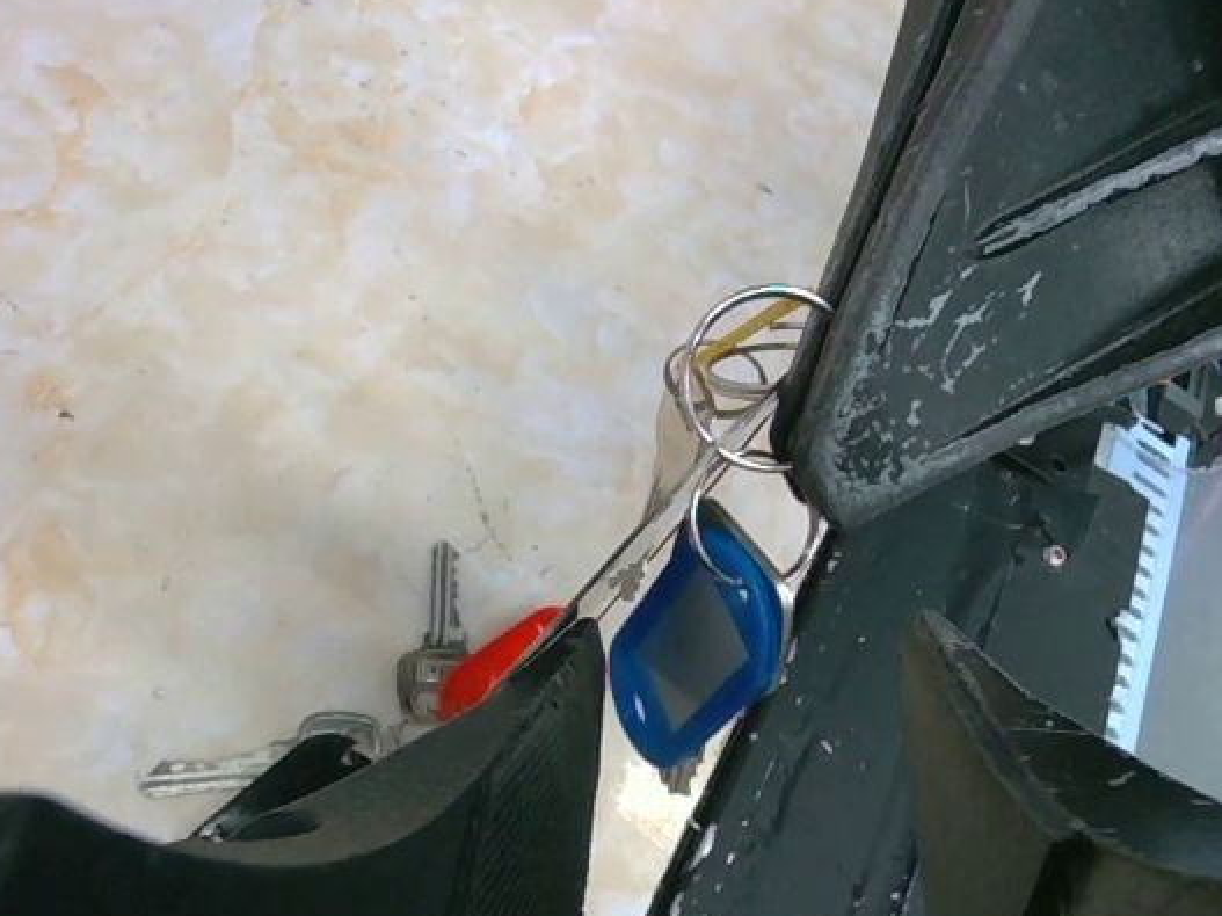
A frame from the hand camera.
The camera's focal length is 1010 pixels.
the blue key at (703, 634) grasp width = 0.7 in
